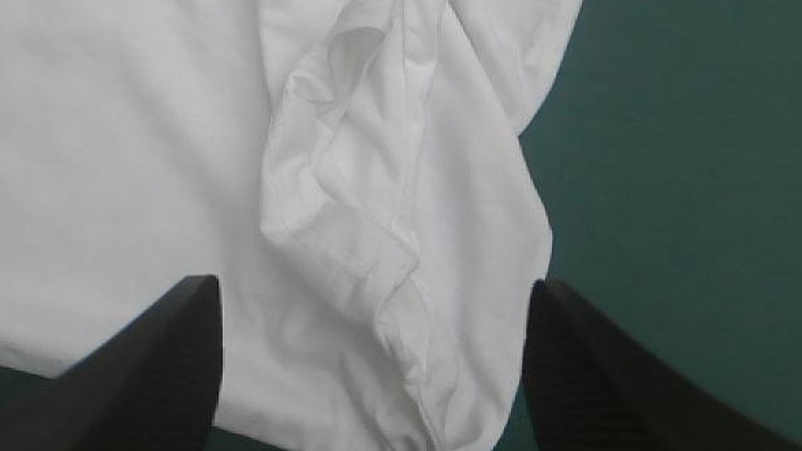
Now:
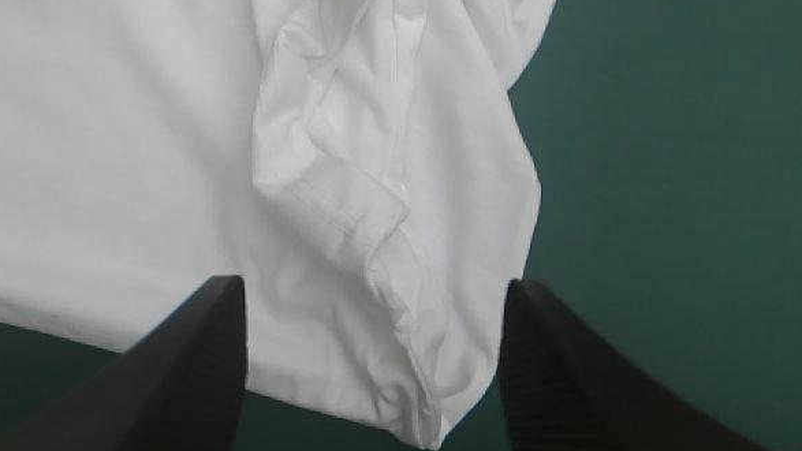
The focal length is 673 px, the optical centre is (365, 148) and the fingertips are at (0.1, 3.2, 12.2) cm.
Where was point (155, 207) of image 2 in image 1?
[161, 251]
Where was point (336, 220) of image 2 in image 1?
[345, 270]
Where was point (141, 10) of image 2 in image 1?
[150, 52]
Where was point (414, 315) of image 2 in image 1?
[424, 367]
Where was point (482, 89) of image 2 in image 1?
[493, 134]
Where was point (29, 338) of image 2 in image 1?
[32, 382]
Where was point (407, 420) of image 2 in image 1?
out of view
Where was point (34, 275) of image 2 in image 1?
[37, 319]
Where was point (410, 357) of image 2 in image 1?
[420, 410]
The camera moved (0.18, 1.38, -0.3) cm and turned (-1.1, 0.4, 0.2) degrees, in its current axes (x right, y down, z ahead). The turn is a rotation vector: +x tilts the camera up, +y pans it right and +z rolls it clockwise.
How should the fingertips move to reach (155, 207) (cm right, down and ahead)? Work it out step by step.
Same point in image 1: (161, 251)
Lens distortion: small
Without the rotation = (161, 251) rotated by (1.1, -0.4, -0.2) degrees = (157, 239)
Shift in y = 239 - 207 = 32 px
Pixels from centre = 239 - 148 = 91 px
Depth = (focal length · move down - pixels from centre · move ahead) / shift = (673 · 1.38 - 91 · (-0.3)) / 32 = (928.74 - (-27.3)) / 32 = 956.04 / 32 = 29.9 cm
Right of the camera = (x - centre x) · depth / focal length = (155 - 365) · 29.9 / 673 = -9.3 cm
Down from the camera = (y - centre y) · depth / focal length = (207 - 148) · 29.9 / 673 = 2.6 cm
From the fingertips = (right, down, depth) - fingertips = (-9.3, 2.6, 29.9) - (0.1, 3.2, 12.2) = (-9.4, -0.6, 17.7) cm
Between the fingers? no
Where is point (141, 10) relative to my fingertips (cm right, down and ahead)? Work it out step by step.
Same point in image 1: (150, 52)
Lens distortion: small
Without the rotation = (150, 52) rotated by (1.1, -0.4, -0.2) degrees = (144, 39)
Shift in y = 39 - 10 = 29 px
Pixels from centre = 39 - 148 = -109 px
Depth = (focal length · move down - pixels from centre · move ahead) / shift = (673 · 1.38 - (-109) · (-0.3)) / 29 = (928.74 - 32.7) / 29 = 896.04 / 29 = 30.9 cm
Right of the camera = (x - centre x) · depth / focal length = (141 - 365) · 30.9 / 673 = -10.3 cm
Down from the camera = (y - centre y) · depth / focal length = (10 - 148) · 30.9 / 673 = -6.3 cm
From the fingertips = (right, down, depth) - fingertips = (-10.3, -6.3, 30.9) - (0.1, 3.2, 12.2) = (-10.4, -9.5, 18.7) cm
Between the fingers? no
